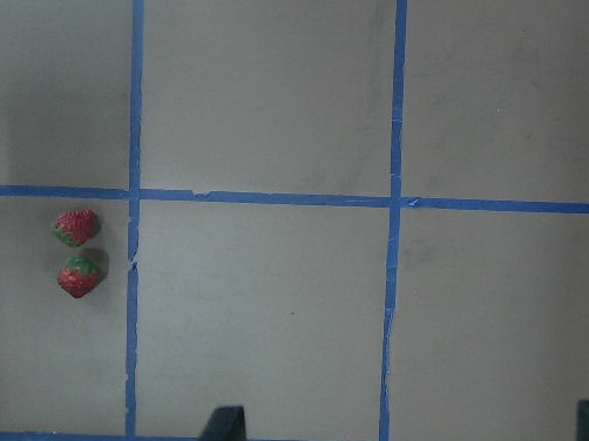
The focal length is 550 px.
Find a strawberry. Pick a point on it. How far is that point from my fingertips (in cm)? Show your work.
Where the fingertips would meet: at (407, 416), depth ≈ 16.0 cm
Strawberry: at (74, 226), depth ≈ 48.0 cm
Forward = object depth − fingertip depth = 48.0 − 16.0 = 32.0 cm
Right of the fingertips ≈ -27.0 cm
Down from the fingertips ≈ -5.2 cm
Total distance = √(forward² + right² + down²) = √(32.0² + (-27.0)² + (-5.2)²) = 42.2 cm
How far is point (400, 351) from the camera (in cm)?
52.0
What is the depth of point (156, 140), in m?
0.504
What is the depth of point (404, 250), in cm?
51.4
